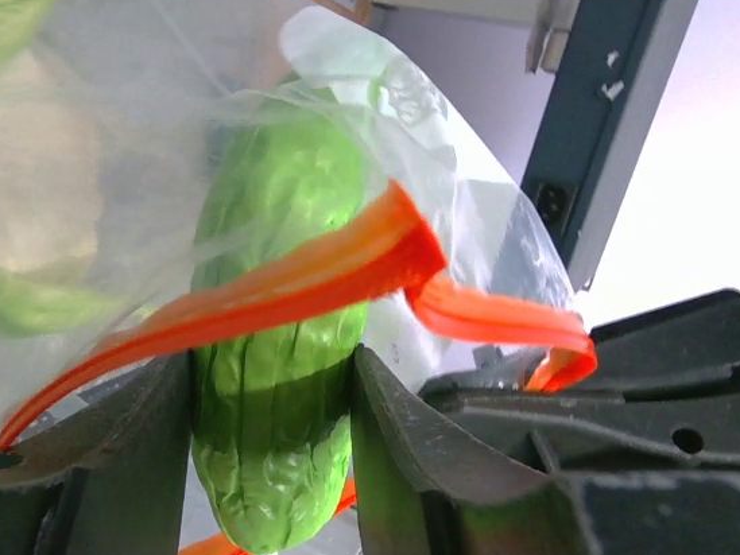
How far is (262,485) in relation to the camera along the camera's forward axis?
126 mm

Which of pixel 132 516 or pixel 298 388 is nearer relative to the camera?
pixel 132 516

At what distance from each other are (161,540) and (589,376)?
0.132 m

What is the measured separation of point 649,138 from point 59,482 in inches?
30.23

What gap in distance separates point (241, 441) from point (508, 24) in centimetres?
49.0

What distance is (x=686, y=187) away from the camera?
713mm

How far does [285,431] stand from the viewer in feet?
0.413

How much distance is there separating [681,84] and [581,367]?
2.125ft

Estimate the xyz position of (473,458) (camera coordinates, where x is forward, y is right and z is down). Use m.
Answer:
(0.079, 0.014, 0.024)

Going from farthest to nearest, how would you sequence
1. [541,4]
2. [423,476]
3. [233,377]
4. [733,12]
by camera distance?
[733,12], [541,4], [233,377], [423,476]

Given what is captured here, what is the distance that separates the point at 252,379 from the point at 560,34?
453 mm

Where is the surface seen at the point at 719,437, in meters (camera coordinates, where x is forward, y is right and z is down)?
(0.179, 0.100, 0.046)

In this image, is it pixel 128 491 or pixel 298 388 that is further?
pixel 298 388

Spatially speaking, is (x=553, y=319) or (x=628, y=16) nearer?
(x=553, y=319)

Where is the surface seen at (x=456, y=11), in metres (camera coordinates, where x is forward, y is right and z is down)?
(0.530, 0.075, -0.236)

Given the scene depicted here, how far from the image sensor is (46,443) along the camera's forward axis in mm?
77

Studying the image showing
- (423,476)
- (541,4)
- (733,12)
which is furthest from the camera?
(733,12)

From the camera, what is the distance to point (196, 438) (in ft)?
0.383

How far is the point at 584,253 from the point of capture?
38.9cm

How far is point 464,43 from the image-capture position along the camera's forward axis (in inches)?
27.06

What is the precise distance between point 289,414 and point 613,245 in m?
0.702

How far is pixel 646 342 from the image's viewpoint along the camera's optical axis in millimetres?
195

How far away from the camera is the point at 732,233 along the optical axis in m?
0.707
